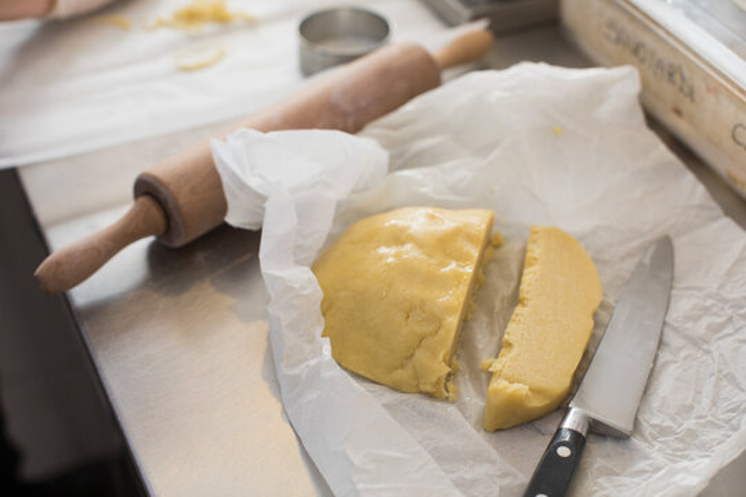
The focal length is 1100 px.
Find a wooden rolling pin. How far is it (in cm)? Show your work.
Pixel: (196, 176)
Opposite edges: (39, 279), (482, 31)
Apparent size = √((482 − 39)² + (279 − 31)²) = 508 px
Real size ≈ 36.2 cm
Depth = focal length × real size ÷ apparent size = 1100 × 36.2 ÷ 508 = 78.4 cm
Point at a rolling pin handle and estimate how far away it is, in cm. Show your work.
Pixel: (100, 246)
Opposite edges: (40, 285), (162, 209)
Apparent size = √((162 − 40)² + (285 − 209)²) = 144 px
Real size ≈ 9.7 cm
Depth = focal length × real size ÷ apparent size = 1100 × 9.7 ÷ 144 = 74.1 cm
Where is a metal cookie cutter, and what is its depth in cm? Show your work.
Pixel: (339, 36)
Opposite edges: (300, 50), (387, 22)
Apparent size = √((387 − 300)² + (50 − 22)²) = 91 px
Real size ≈ 8.2 cm
Depth = focal length × real size ÷ apparent size = 1100 × 8.2 ÷ 91 = 99.1 cm
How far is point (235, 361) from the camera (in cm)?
72.7
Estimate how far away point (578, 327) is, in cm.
71.6
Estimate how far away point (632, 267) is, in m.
0.779
